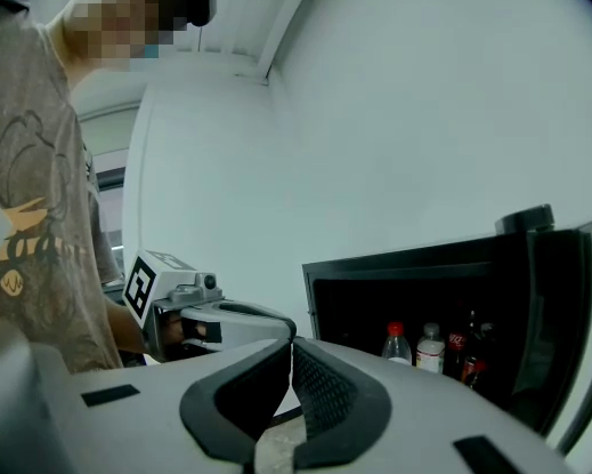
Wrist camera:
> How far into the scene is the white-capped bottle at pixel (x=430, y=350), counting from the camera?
29.2 centimetres
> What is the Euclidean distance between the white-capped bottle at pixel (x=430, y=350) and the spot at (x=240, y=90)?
184.8 centimetres
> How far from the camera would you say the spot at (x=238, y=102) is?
110.3 centimetres
